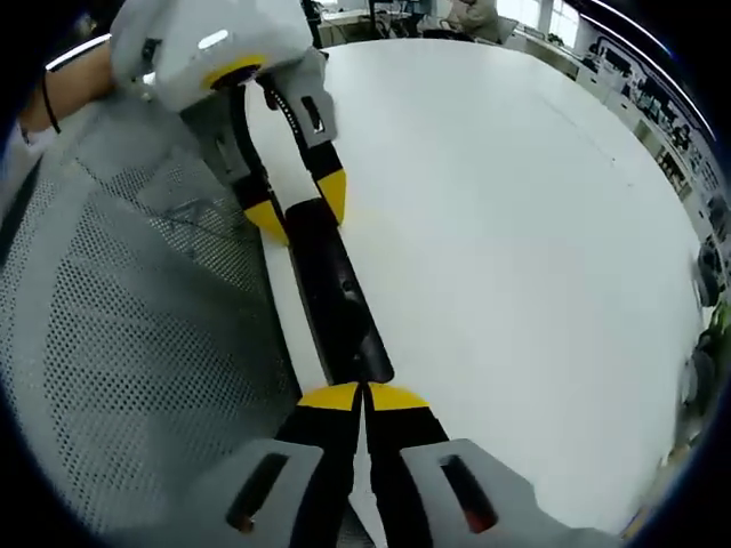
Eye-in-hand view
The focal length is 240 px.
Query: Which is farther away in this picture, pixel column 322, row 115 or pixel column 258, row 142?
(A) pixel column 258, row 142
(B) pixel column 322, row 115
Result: (A) pixel column 258, row 142
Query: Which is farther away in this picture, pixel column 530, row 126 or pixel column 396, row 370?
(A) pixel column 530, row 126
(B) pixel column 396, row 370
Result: (A) pixel column 530, row 126
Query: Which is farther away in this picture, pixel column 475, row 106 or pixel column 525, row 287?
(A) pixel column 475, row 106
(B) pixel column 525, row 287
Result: (A) pixel column 475, row 106
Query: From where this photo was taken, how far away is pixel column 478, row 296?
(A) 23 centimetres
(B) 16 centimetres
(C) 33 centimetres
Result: (B) 16 centimetres
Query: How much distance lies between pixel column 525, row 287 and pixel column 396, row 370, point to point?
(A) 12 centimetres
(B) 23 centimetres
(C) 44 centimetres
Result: (A) 12 centimetres
